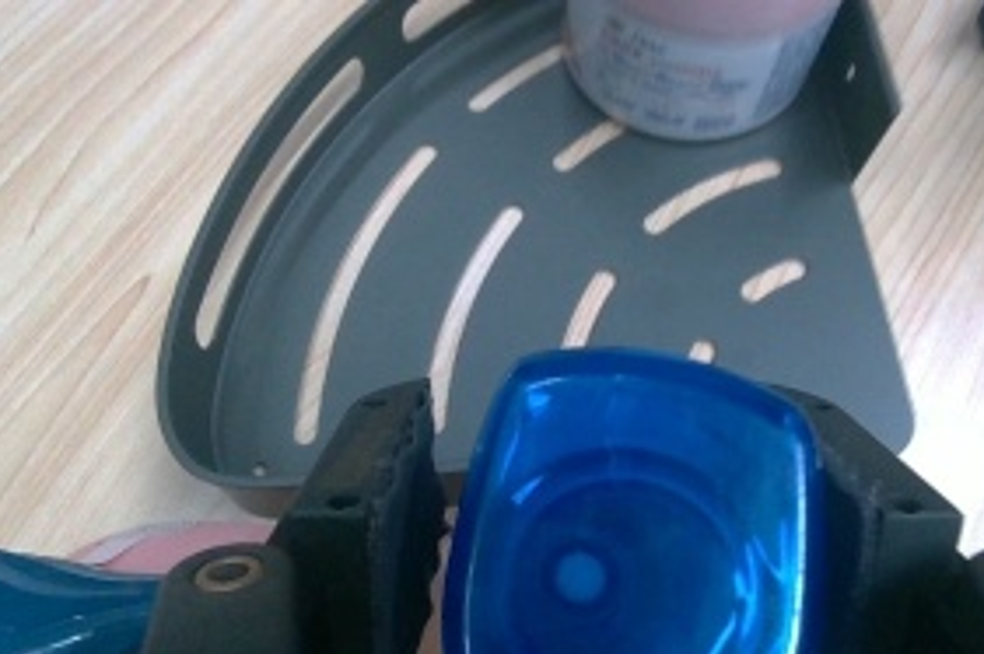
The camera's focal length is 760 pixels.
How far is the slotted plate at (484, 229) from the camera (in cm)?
24.6
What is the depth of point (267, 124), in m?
0.230
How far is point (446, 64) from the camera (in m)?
0.282
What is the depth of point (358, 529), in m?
0.076
